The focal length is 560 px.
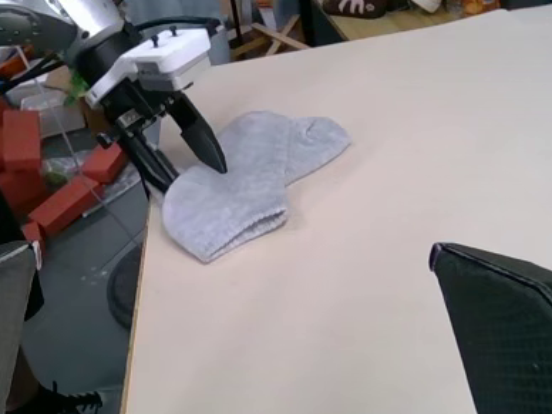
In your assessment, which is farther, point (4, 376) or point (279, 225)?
point (279, 225)

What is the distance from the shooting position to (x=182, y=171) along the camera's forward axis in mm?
489

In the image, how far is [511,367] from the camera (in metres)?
0.084

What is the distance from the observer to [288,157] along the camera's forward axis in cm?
46.0

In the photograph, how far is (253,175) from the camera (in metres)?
0.443

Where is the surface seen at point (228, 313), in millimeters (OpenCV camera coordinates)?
(-30, 65, 340)

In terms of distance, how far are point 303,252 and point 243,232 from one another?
0.050m

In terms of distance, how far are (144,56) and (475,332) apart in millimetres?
329

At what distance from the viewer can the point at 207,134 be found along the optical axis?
43.8 cm

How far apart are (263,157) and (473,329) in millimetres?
376

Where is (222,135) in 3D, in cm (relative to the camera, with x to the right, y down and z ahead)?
(-4.9, -6.4, 49.8)

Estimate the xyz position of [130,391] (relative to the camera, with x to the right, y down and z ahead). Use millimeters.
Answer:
(-81, 103, 303)

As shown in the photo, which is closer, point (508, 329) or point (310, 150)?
point (508, 329)

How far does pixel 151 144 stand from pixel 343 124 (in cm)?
17.3

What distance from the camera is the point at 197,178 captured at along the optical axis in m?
0.438

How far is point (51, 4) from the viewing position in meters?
0.369

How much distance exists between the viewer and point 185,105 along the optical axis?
427 mm

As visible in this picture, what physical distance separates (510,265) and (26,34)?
0.371 metres

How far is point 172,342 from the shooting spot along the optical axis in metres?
0.329

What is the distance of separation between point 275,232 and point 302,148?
10.0 cm

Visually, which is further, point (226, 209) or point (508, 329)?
point (226, 209)
